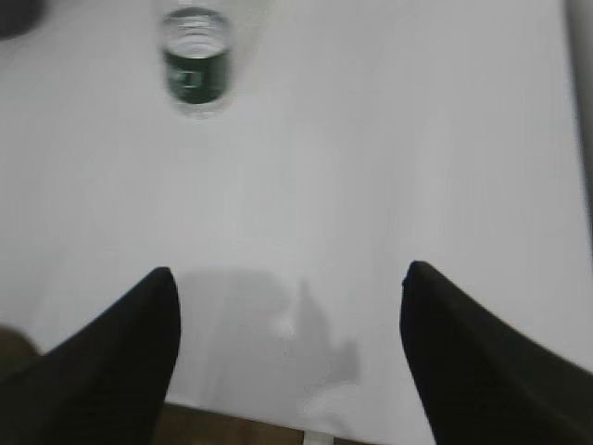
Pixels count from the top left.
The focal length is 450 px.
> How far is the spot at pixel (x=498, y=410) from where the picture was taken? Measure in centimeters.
Approximately 7.2 cm
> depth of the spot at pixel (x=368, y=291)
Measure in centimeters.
Approximately 34.1 cm
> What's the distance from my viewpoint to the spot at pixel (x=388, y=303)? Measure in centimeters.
Approximately 33.8 cm
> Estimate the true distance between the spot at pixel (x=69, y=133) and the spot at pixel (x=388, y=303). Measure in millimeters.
Approximately 291 mm
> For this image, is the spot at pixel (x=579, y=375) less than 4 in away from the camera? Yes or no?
Yes
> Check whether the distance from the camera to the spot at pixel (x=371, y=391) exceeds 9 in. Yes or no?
Yes
